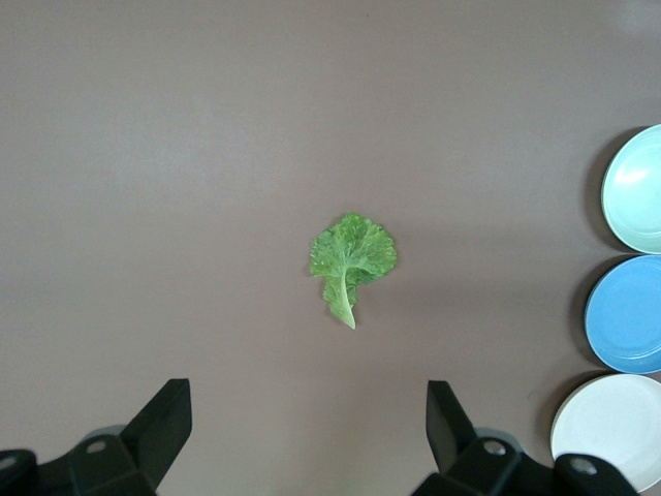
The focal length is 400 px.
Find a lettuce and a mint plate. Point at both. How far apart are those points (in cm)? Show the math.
Lettuce: at (352, 257), depth ≈ 60.8 cm
Mint plate: at (634, 186), depth ≈ 61.4 cm
Gap across the image ≈ 45.1 cm
Depth gap = 61.4 − 60.8 = 0.6 cm
Total distance = √(gap across the image² + depth gap²) = √(45.1² + 0.6²) = 45.1 cm
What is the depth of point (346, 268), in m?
0.609
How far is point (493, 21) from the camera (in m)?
0.580
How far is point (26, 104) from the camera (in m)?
0.571
